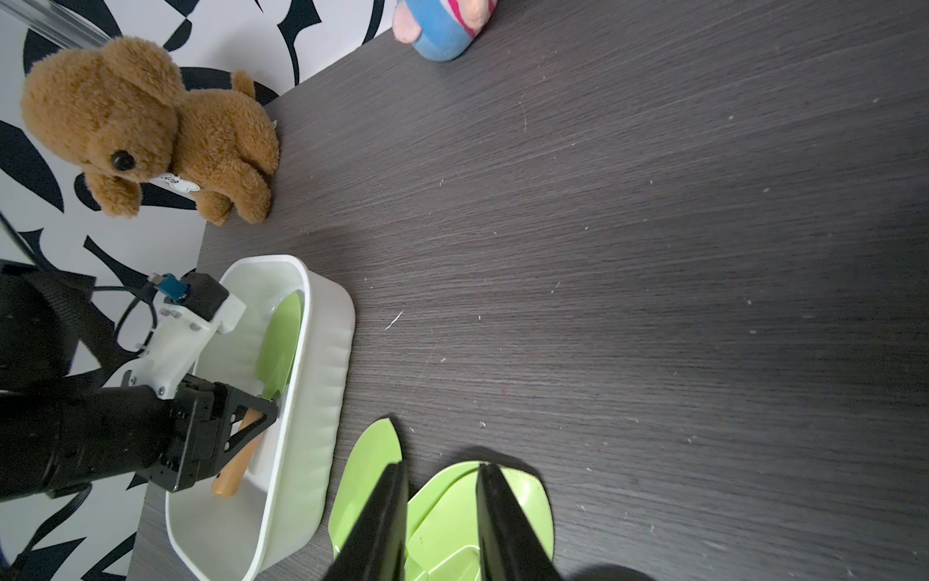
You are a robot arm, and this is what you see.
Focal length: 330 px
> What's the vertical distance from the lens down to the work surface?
8.6 in
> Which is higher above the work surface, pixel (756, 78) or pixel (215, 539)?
pixel (215, 539)
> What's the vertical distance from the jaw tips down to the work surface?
5.0 in
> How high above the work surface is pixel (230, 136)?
2.3 in
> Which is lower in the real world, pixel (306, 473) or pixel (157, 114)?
pixel (306, 473)
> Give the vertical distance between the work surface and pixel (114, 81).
6.6 in
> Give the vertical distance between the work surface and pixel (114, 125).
6.3 in
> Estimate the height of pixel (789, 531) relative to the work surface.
0.0 in
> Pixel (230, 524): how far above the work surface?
1.3 in
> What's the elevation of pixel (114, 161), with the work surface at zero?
5.9 in
